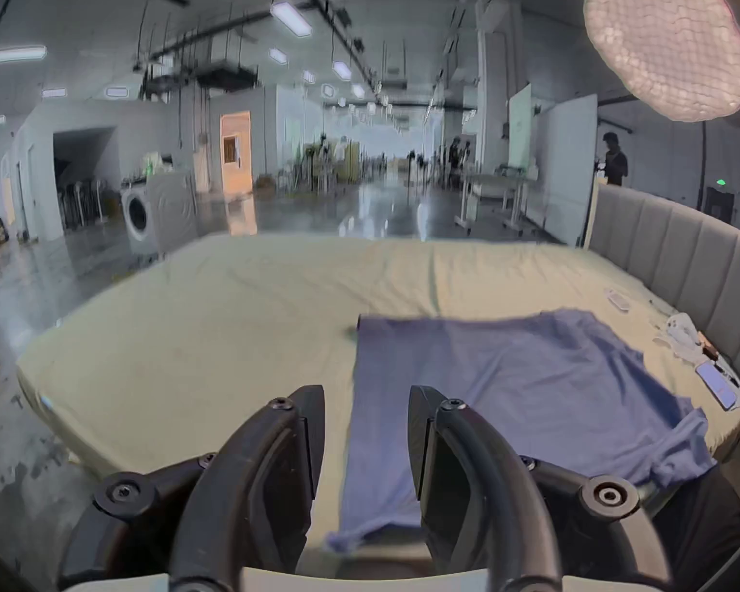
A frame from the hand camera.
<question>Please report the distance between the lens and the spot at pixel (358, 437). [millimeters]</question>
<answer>352 mm</answer>
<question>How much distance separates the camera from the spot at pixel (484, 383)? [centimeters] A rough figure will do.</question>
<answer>43 cm</answer>
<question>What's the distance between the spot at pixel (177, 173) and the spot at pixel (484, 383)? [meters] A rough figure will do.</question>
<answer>2.93 m</answer>
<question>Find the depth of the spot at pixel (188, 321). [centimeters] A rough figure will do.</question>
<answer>58 cm</answer>
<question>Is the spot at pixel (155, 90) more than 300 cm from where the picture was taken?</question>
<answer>yes</answer>
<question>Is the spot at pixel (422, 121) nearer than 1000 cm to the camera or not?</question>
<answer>yes</answer>
